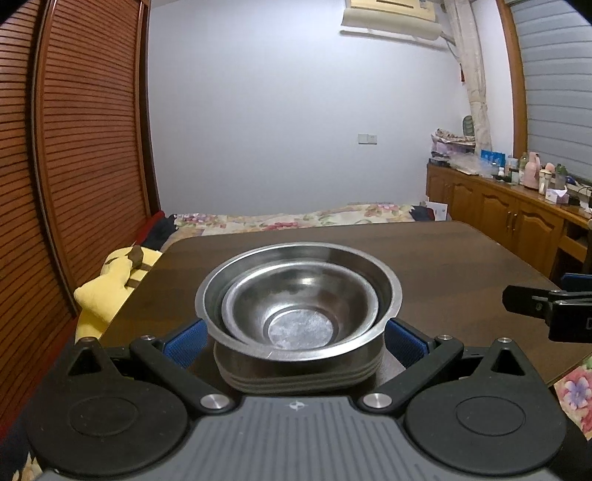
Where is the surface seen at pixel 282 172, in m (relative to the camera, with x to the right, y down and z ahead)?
(-0.140, -0.702, 2.230)

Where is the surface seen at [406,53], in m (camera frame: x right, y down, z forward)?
(0.959, -1.805, 1.806)

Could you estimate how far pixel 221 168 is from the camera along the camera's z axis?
217.4 centimetres

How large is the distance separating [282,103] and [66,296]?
6.620 ft

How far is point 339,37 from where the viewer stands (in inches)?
69.08

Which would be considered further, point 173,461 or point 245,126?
point 245,126

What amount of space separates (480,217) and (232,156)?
1.963m

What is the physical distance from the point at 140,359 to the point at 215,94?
2.371m

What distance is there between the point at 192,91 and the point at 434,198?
2.290m

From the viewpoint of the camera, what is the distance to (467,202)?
1.705 meters

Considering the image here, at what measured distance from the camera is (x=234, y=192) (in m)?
2.269

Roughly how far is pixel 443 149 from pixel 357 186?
84.8cm

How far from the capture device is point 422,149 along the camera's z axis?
218.0 centimetres

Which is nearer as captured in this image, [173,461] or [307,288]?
[173,461]

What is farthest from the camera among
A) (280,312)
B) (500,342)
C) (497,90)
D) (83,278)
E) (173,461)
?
(497,90)

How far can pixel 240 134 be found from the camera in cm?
207.0

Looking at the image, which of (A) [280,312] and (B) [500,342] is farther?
(A) [280,312]

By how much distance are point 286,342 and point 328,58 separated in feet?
7.754

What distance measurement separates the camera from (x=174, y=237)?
122.2cm

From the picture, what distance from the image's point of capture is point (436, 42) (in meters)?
1.731

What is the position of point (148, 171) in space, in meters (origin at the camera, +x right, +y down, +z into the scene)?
(-0.783, -0.437, 1.225)

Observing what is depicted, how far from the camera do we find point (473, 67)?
1.507 m

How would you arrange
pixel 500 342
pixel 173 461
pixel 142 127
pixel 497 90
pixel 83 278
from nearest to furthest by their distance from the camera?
1. pixel 173 461
2. pixel 500 342
3. pixel 83 278
4. pixel 142 127
5. pixel 497 90
